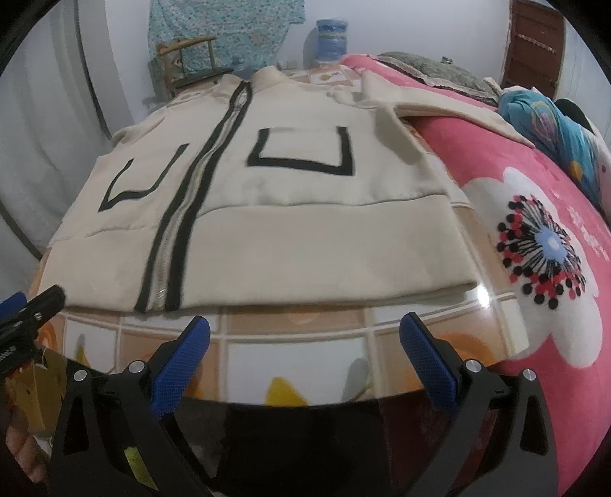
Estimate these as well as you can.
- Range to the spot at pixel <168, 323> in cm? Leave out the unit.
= 15.0
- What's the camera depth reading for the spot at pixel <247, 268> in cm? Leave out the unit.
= 16.3
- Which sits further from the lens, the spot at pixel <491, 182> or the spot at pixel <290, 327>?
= spot at pixel <491, 182>
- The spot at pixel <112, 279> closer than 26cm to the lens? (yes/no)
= yes
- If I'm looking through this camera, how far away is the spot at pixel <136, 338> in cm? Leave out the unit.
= 14.3
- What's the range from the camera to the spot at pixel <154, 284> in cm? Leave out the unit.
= 15.6
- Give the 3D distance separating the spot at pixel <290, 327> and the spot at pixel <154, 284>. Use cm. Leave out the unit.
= 11.0
